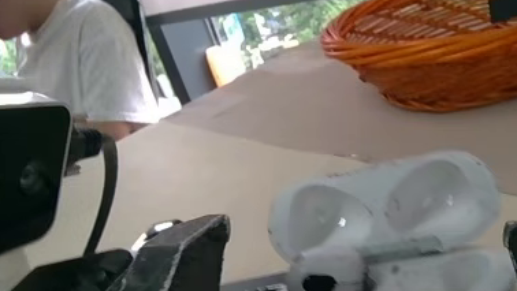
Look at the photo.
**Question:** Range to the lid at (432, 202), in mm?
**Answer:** 113 millimetres

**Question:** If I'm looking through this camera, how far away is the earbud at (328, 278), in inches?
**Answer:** 4.1 inches

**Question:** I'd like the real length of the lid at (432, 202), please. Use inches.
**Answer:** 1.9 inches

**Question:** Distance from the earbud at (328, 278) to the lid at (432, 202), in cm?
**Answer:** 2.7 centimetres

